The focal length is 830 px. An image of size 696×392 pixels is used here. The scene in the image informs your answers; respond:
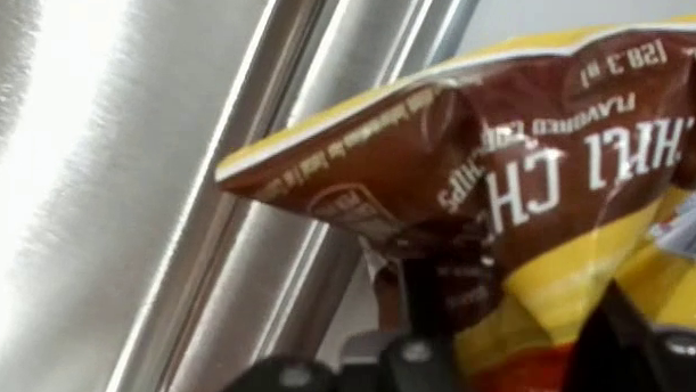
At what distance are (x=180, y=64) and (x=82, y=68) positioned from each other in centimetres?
4.2

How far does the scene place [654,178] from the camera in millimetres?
132

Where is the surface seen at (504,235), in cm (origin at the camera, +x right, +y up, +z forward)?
(2.5, -0.6, 13.3)

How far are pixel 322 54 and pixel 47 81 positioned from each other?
0.17 meters

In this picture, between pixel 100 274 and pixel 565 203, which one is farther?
pixel 100 274

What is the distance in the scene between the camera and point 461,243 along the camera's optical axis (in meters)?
0.15

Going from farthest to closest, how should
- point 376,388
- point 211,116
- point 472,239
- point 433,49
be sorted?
point 211,116, point 433,49, point 472,239, point 376,388

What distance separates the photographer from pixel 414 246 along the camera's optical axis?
0.15m

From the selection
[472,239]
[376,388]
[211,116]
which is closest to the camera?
[376,388]

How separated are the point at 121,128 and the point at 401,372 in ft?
0.81

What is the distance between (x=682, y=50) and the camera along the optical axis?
0.13 metres

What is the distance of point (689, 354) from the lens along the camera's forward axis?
0.12 metres

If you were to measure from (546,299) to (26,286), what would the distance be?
28.0 cm

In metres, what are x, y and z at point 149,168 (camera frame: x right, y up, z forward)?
(-0.080, 0.011, 0.337)

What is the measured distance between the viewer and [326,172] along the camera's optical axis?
14.3 cm

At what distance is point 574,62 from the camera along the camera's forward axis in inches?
5.25

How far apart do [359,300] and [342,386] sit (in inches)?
3.76

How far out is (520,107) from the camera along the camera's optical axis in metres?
0.13

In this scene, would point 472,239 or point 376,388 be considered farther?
point 472,239

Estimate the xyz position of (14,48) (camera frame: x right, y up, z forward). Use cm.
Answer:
(-13.7, 6.0, 34.3)

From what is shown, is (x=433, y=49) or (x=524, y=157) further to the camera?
(x=433, y=49)

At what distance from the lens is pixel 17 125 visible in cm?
34.7

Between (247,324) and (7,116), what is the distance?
0.600ft
